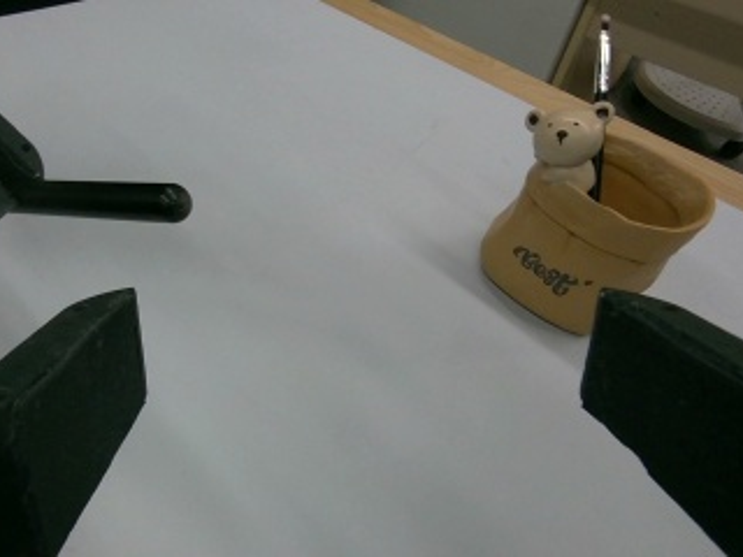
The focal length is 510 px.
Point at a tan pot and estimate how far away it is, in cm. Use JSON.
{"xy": [570, 247], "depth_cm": 23.2}
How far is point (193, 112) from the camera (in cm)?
37.8
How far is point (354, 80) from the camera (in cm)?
43.1
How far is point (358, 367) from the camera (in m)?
0.241
